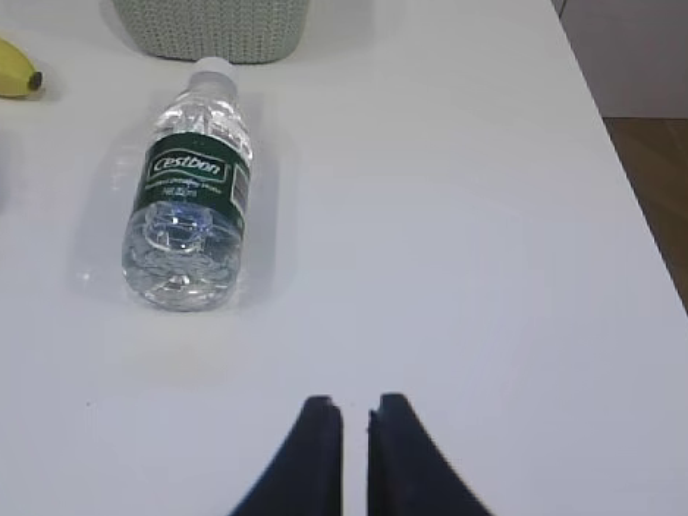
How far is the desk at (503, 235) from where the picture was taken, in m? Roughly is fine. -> Somewhere near 0.45 m.
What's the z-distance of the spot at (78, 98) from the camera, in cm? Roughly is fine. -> About 50 cm from the camera.
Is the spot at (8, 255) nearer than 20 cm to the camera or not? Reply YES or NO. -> NO.
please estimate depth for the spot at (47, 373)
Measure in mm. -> 369 mm.
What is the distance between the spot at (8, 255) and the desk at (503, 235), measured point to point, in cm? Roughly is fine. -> 29 cm or so.
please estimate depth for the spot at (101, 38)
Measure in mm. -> About 546 mm from the camera.
